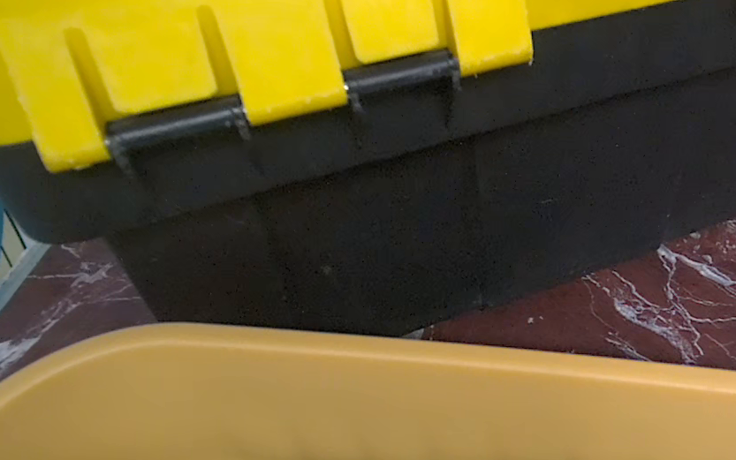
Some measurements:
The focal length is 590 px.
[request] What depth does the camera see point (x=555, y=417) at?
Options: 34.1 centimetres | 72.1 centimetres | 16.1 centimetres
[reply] 16.1 centimetres
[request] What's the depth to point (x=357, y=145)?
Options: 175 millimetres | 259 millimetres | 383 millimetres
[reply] 175 millimetres
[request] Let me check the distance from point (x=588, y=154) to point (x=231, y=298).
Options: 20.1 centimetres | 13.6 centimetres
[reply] 13.6 centimetres
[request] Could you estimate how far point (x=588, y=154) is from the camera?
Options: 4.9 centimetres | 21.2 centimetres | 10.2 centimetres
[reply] 21.2 centimetres
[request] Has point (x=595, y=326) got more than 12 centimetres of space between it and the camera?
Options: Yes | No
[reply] Yes
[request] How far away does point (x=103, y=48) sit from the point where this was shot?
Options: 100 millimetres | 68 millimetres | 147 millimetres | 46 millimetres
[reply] 147 millimetres
